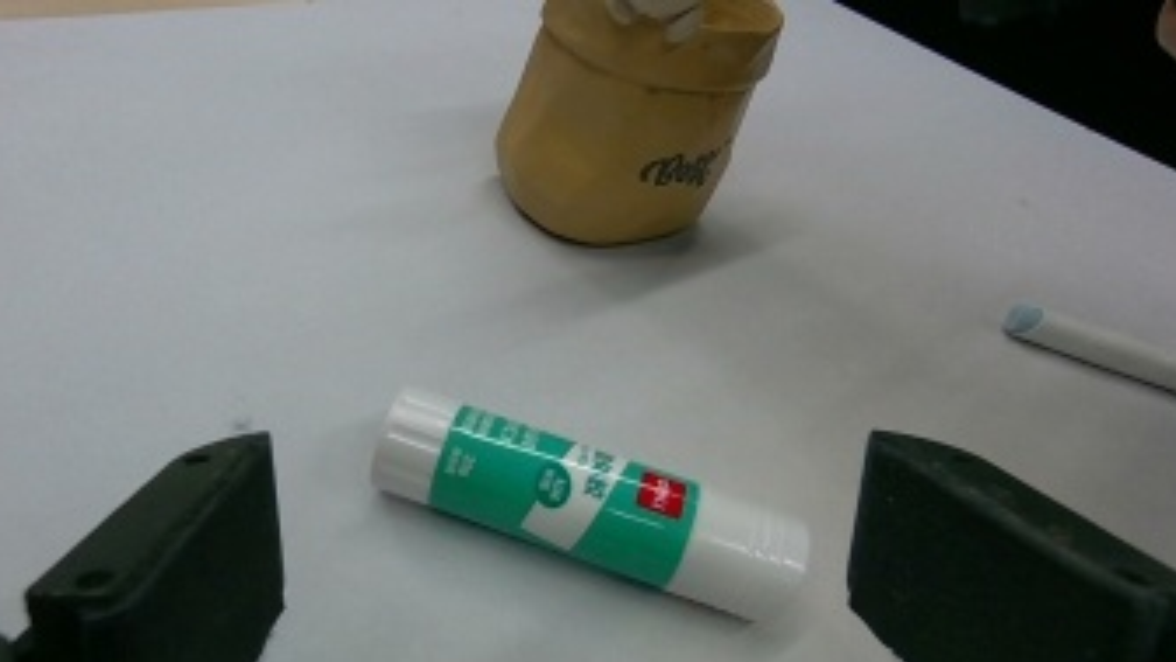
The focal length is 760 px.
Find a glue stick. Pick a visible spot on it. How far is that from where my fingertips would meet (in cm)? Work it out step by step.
Where the fingertips would meet: at (571, 471), depth ≈ 11.4 cm
Glue stick: at (467, 464), depth ≈ 16.6 cm
Forward = object depth - fingertip depth = 16.6 - 11.4 = 5.2 cm
Right of the fingertips ≈ -1.8 cm
Down from the fingertips ≈ 0.2 cm
Distance = √(forward² + right² + down²) = √(5.2² + (-1.8)² + 0.2²) = 5.5 cm
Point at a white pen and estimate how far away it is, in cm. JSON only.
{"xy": [1111, 352], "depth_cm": 27.6}
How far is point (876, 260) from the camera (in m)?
0.308
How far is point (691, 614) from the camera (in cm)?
17.5
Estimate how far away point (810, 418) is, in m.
0.231
